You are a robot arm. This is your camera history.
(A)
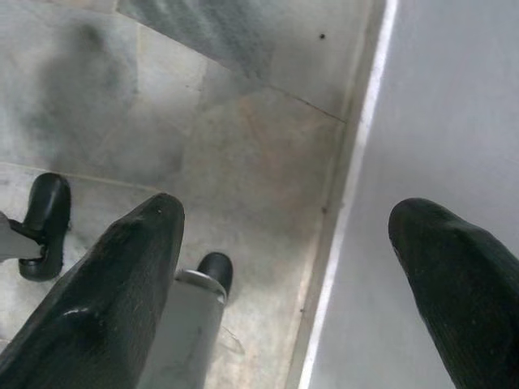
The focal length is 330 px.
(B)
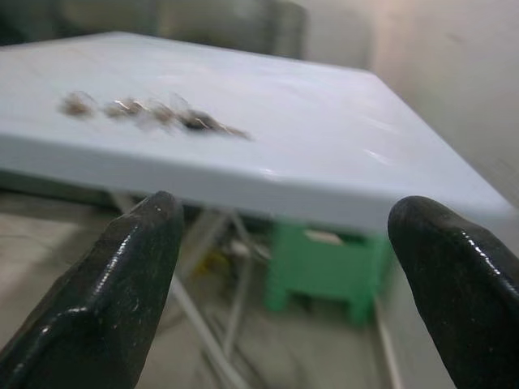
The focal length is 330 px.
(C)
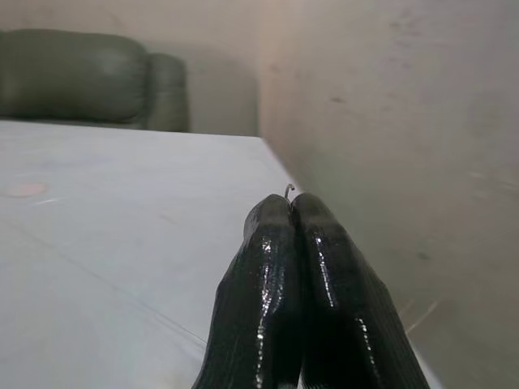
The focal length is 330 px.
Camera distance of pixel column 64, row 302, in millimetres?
approximately 260 millimetres

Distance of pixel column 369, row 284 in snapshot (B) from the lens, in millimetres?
approximately 933 millimetres

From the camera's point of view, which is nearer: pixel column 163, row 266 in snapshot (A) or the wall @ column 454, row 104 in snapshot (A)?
pixel column 163, row 266 in snapshot (A)

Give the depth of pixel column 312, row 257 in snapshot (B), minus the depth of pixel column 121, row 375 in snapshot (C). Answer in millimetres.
710 millimetres

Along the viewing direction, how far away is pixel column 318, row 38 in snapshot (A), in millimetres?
approximately 652 millimetres

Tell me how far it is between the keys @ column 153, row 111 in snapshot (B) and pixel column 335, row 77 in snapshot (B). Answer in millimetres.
approximately 518 millimetres

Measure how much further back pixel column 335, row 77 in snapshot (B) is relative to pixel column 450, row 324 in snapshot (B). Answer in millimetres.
approximately 695 millimetres

